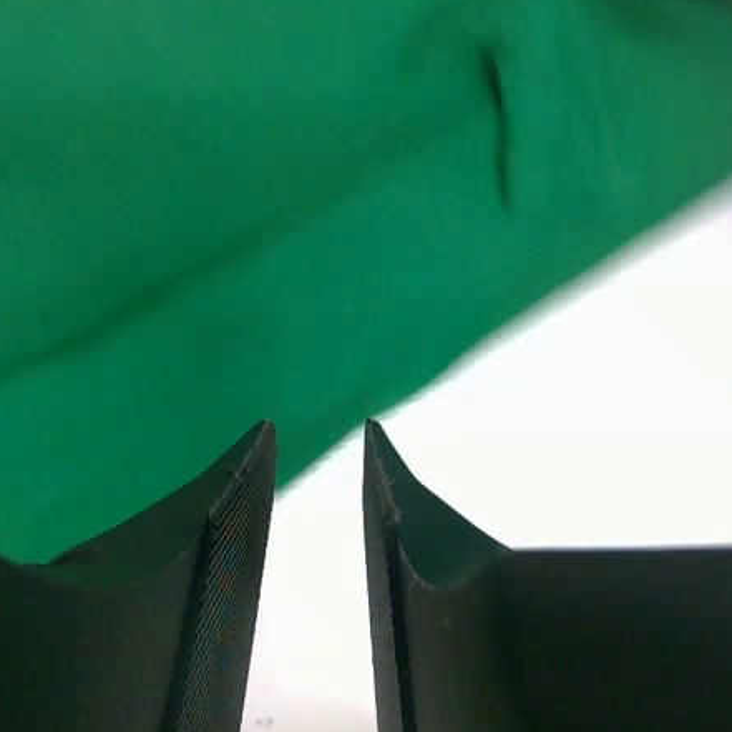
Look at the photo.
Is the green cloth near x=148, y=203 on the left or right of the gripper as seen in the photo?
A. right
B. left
B

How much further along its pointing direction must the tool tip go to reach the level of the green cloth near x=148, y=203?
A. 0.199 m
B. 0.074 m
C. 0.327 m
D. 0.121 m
D

